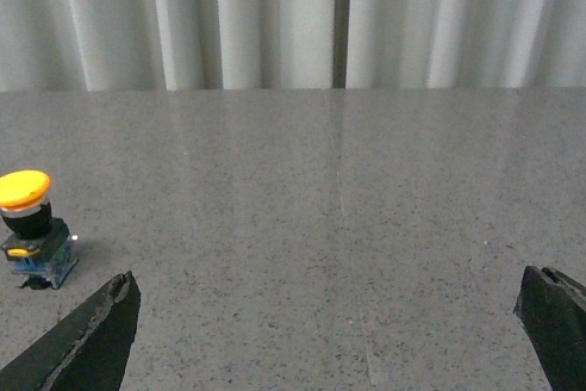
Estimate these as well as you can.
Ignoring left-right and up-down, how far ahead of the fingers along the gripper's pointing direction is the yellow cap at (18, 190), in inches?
7 in or so.
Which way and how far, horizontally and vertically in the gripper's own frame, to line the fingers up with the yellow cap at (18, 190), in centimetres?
It's 18 cm to the left and 9 cm down in the gripper's frame.
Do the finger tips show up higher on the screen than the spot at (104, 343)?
Yes.
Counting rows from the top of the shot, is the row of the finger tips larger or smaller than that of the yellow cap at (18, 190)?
The row number is larger for the finger tips.
